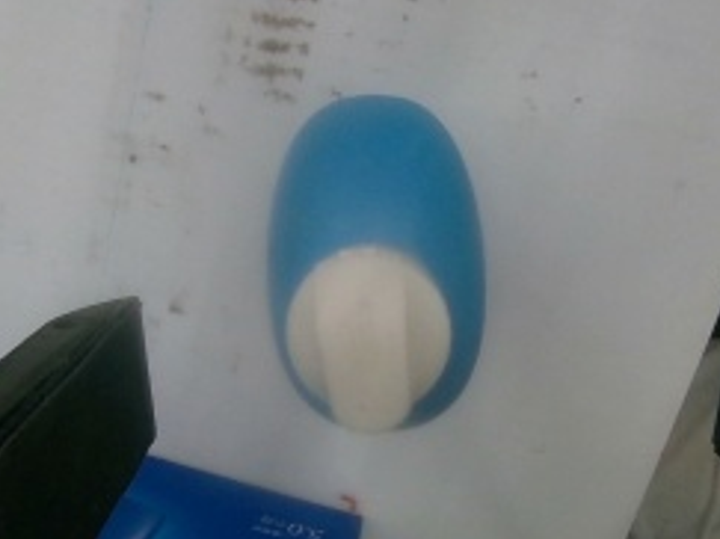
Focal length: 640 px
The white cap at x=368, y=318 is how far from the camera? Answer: 12.1 cm
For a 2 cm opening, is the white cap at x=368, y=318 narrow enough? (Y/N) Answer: N
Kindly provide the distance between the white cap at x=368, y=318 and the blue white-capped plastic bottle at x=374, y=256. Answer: 1.5 cm
